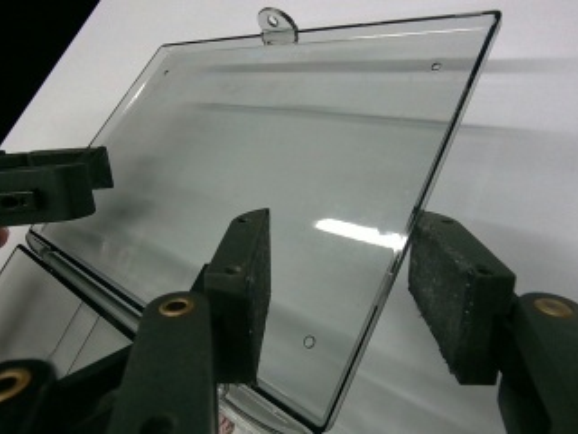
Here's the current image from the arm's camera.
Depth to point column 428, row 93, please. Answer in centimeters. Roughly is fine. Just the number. 15
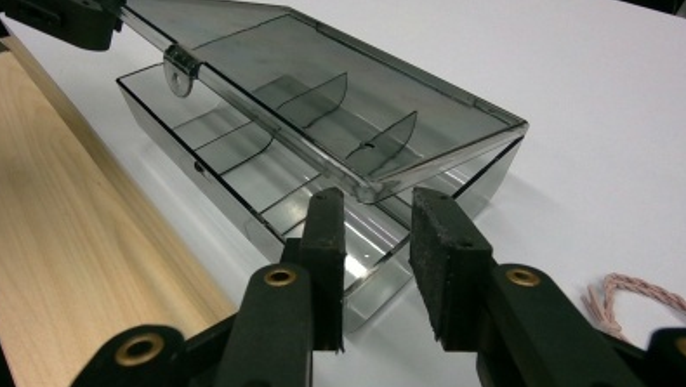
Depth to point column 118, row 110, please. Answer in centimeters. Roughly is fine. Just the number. 26
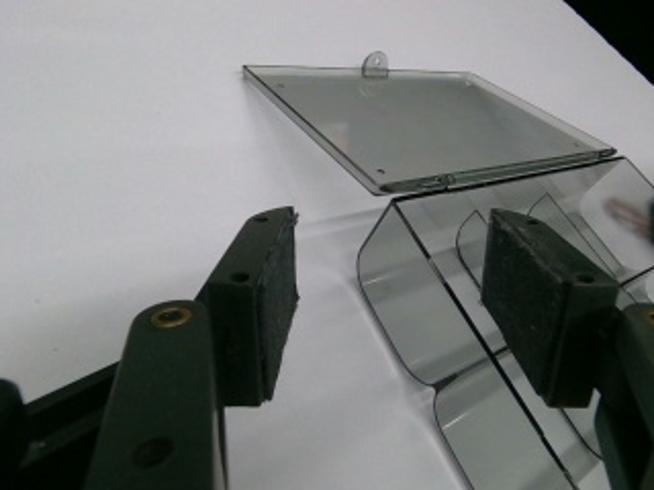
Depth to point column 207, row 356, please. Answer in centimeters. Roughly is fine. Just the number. 6
